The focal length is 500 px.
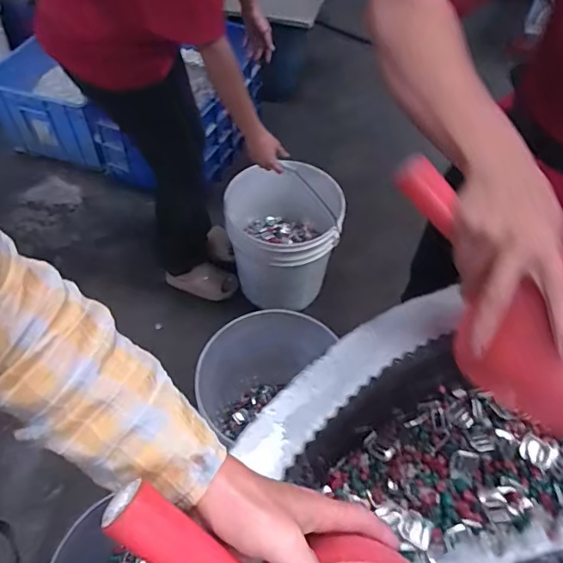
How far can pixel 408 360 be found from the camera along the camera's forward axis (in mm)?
493

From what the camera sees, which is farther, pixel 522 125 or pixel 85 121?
pixel 85 121

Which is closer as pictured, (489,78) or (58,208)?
(489,78)

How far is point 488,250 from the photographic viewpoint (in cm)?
35.3

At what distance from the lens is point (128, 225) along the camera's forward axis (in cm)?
170.2

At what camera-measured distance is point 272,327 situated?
1.15 metres

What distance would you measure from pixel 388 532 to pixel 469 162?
0.28 m

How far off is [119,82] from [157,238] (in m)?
0.71

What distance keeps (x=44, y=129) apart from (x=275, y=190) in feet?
2.94

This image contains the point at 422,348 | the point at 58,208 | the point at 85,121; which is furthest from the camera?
the point at 58,208

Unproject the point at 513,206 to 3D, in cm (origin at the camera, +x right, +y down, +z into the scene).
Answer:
(16.4, -5.3, 34.5)

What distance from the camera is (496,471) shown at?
1.987 feet

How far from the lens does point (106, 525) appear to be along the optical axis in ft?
0.86

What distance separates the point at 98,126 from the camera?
162.5 centimetres

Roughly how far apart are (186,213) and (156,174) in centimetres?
16.4

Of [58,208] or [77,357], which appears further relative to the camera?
[58,208]

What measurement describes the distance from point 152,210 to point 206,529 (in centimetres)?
152.7

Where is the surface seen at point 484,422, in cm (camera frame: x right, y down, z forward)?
(25.5, 17.7, 62.2)

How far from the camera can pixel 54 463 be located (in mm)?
1257

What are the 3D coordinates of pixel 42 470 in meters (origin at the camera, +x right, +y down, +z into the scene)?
(-0.586, 0.463, 1.245)

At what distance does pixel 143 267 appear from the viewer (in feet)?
5.30

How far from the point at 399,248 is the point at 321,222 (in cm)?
32.1

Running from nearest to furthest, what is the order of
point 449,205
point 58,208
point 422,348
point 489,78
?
point 449,205 → point 422,348 → point 489,78 → point 58,208
